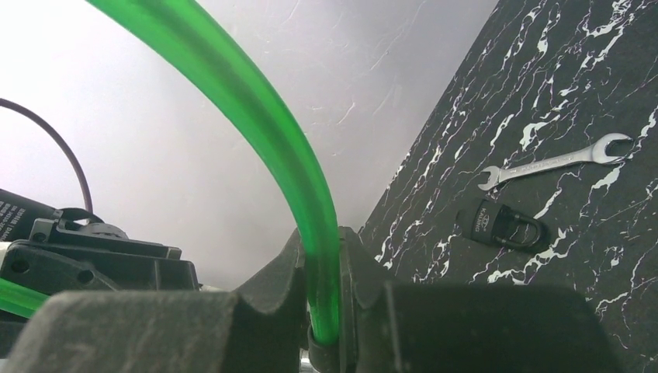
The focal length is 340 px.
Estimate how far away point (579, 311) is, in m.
0.03
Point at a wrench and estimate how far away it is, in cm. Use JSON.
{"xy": [593, 155], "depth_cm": 35.1}
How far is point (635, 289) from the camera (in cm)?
28.5
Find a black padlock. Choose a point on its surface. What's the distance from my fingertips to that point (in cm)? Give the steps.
Where the fingertips would meet: at (325, 233), depth ≈ 14.9 cm
Black padlock: at (490, 221), depth ≈ 41.9 cm
Ahead = object depth - fingertip depth = 41.9 - 14.9 = 27.0 cm
Right of the fingertips ≈ 20.2 cm
Down from the fingertips ≈ 2.1 cm
Total distance = √(ahead² + right² + down²) = √(27.0² + 20.2² + 2.1²) = 33.8 cm
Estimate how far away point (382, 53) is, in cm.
67.2
